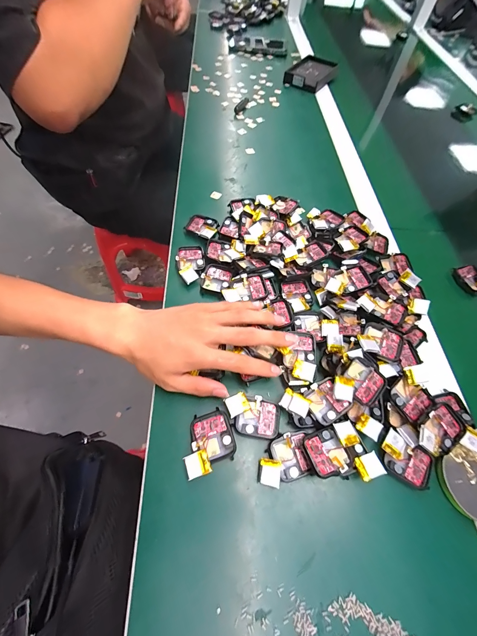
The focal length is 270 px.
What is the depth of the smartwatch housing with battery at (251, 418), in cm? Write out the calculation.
Endpoints: (228, 411), (279, 411)
Physical size ≈ 5.2 cm
Size in the image = 279 - 228 = 51 px
Distance from the camera = focal length · physical size / size in the image = 270 · 5.2 / 51 = 27.5 cm
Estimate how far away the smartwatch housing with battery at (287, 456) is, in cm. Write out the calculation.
Endpoints: (278, 437), (278, 489)
Physical size ≈ 4.9 cm
Size in the image = 489 - 437 = 52 px
Distance from the camera = focal length · physical size / size in the image = 270 · 4.9 / 52 = 25.4 cm
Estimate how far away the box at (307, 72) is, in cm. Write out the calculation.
Endpoints: (289, 68), (332, 80)
Physical size ≈ 11.1 cm
Size in the image = √((332 - 289)² + (80 - 68)²) = 45 px
Distance from the camera = focal length · physical size / size in the image = 270 · 11.1 / 45 = 66.6 cm
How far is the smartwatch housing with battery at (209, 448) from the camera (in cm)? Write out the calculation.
Endpoints: (218, 407), (188, 480)
Physical size ≈ 7.5 cm
Size in the image = √((218 - 188)² + (480 - 407)²) = 79 px
Distance from the camera = focal length · physical size / size in the image = 270 · 7.5 / 79 = 25.6 cm
